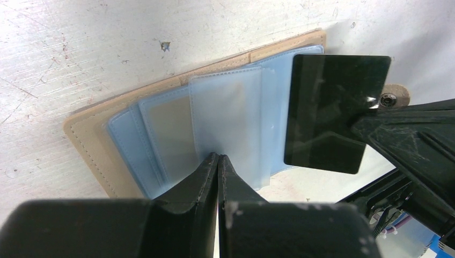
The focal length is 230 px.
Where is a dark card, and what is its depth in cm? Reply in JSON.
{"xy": [337, 81], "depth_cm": 14.7}
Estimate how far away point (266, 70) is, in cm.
14.4
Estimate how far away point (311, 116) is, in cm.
16.2
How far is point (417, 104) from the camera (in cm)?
25.7
